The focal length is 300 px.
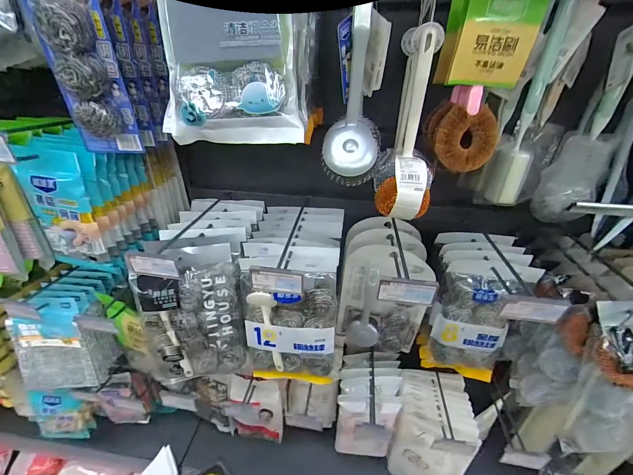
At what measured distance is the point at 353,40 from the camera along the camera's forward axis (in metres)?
0.338

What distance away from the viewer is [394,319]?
25.15 inches

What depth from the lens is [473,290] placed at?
1.835ft

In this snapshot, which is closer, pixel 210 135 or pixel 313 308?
pixel 210 135

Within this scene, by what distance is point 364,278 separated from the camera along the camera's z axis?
2.047 ft

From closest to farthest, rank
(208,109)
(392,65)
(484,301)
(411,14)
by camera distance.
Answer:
(208,109)
(411,14)
(392,65)
(484,301)

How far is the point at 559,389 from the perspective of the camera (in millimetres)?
555

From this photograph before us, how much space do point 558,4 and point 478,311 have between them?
47.2cm

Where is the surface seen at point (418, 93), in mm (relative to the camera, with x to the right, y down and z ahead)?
(138, -195, 410)

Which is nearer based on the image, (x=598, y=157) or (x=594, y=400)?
(x=598, y=157)

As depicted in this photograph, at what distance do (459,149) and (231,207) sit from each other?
501 mm

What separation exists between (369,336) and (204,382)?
0.438 m

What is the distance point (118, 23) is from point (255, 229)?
39.8 cm

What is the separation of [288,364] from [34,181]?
0.550m

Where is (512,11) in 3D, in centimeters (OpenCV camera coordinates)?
(22.5, -25.9, 34.8)

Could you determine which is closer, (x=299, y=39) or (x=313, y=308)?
(x=299, y=39)

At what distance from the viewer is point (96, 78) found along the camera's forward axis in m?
0.405

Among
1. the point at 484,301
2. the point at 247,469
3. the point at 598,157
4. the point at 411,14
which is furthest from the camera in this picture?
the point at 247,469

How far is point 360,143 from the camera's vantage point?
387mm

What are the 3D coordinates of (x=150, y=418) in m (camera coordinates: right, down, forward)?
(-0.493, 0.538, 0.903)

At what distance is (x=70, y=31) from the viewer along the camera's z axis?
1.194 feet

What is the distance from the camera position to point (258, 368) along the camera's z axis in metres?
0.643

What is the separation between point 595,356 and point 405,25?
599mm
